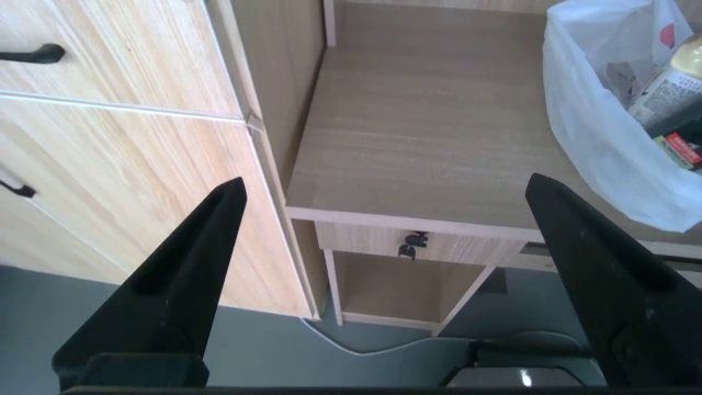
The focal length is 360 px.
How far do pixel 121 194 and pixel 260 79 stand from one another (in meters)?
0.326

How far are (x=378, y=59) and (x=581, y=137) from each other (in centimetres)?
32.6

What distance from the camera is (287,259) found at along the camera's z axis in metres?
0.657

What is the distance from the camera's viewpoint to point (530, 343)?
1050 mm

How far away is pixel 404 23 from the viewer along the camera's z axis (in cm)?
66.4

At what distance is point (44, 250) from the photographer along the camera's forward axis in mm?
896

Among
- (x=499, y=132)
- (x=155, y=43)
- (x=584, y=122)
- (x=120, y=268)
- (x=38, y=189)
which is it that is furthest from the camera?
(x=120, y=268)

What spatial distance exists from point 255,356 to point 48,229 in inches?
23.11

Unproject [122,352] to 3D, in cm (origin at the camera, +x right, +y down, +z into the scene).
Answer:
(-4.3, 2.7, 6.7)

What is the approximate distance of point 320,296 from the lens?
3.124ft

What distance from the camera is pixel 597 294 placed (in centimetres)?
9.4

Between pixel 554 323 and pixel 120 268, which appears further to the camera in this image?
pixel 554 323

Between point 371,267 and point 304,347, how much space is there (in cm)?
29.8

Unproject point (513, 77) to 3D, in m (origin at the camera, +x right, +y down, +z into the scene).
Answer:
(0.259, -0.207, 0.585)

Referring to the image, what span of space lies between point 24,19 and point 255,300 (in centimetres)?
73.5

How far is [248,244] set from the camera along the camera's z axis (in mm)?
627

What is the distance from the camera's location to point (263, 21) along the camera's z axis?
35.4cm

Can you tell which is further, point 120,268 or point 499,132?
point 120,268

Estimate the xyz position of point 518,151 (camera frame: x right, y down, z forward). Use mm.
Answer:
(225, -73, 496)

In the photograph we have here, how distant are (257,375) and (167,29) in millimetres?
944

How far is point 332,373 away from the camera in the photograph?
1003 mm

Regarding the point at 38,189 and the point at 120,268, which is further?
the point at 120,268

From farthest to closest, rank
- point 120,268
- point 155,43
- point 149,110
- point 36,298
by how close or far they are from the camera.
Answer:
point 36,298 → point 120,268 → point 149,110 → point 155,43
